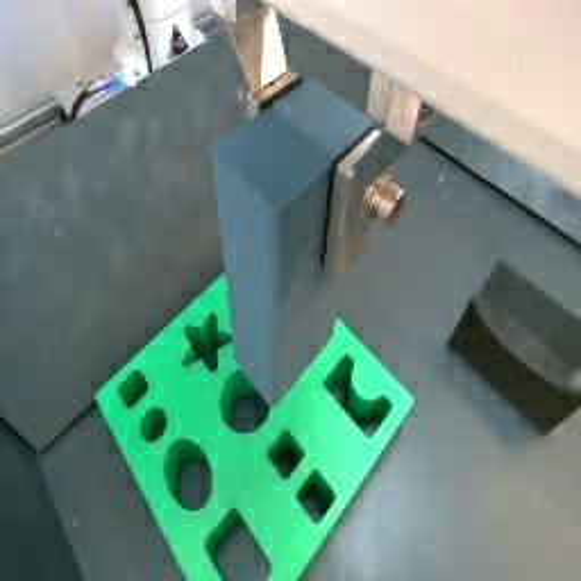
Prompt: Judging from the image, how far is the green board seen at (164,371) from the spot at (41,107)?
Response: Just about 52.1 cm.

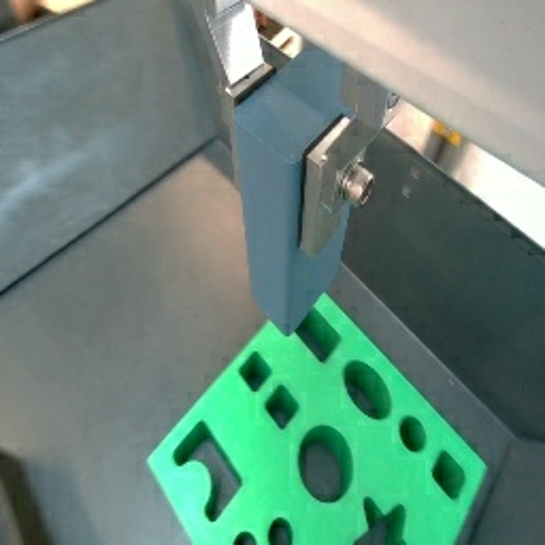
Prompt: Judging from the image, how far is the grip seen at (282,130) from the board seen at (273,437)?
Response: Just about 25.6 cm.

